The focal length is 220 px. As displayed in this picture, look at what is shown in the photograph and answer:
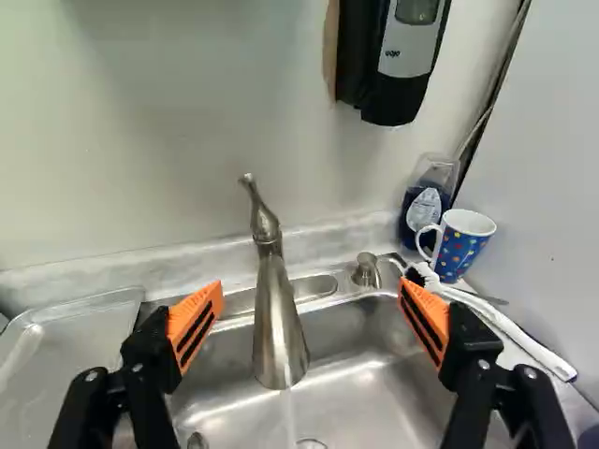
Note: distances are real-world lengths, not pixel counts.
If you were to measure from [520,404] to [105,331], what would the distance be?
1.792 feet

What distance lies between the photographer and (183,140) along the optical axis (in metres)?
0.35

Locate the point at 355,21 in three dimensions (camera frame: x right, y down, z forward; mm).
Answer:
(59, -269, 278)

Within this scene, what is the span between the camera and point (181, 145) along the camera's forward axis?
1.145 ft

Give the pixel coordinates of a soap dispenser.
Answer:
[393, 61]

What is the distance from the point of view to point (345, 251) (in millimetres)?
544

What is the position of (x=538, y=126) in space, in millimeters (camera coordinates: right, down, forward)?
(346, -162, 326)

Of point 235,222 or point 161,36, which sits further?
point 235,222

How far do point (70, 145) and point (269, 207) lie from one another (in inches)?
12.01

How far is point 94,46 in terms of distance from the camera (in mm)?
257

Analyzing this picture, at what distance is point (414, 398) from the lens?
468 mm

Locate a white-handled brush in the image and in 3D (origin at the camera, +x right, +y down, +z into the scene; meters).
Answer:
[519,337], at (0.351, 0.171, 0.363)

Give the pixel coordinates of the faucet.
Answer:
[278, 327]

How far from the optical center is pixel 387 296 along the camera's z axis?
0.46 m

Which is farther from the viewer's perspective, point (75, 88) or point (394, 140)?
point (394, 140)

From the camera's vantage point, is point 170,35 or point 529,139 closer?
point 170,35

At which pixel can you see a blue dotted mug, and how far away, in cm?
[459,245], 41.0 cm

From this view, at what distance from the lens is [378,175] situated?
0.48 metres

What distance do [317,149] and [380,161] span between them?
139 millimetres

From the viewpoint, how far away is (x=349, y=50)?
0.992 feet

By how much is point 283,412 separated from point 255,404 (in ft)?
0.20
